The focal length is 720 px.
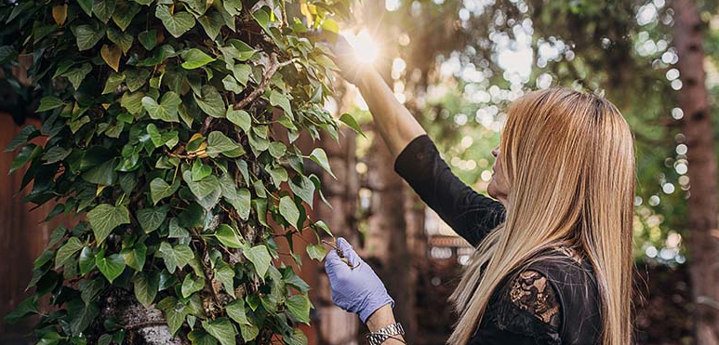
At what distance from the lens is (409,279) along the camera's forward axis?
6316mm

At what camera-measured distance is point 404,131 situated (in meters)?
2.37

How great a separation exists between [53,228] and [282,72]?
172cm

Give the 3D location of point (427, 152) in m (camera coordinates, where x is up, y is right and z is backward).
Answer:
(0.06, 0.22, -2.35)

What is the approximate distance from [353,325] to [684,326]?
528 cm

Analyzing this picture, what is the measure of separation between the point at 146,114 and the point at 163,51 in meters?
0.13

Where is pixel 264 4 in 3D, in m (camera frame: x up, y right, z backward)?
(0.39, -0.22, -1.67)

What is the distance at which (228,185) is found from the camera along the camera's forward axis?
58.1 inches

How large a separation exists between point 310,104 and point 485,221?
82 centimetres

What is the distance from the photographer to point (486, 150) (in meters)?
15.5

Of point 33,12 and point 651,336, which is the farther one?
point 651,336

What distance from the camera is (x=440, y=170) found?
2.36 meters

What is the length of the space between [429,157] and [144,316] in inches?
45.1

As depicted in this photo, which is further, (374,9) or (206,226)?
(374,9)

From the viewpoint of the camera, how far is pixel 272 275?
5.20 feet

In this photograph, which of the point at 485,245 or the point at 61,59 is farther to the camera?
the point at 485,245

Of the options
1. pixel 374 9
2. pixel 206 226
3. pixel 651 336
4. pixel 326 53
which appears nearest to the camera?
pixel 206 226

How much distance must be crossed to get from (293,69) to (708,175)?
505 cm

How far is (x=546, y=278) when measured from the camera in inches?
64.4

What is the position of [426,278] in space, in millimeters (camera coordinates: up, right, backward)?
(-1227, 777, -8307)

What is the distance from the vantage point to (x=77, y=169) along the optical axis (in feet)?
4.81

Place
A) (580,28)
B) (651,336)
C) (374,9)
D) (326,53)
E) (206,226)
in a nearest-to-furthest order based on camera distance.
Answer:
(206,226)
(326,53)
(374,9)
(580,28)
(651,336)

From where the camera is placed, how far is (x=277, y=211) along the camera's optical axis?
163 centimetres
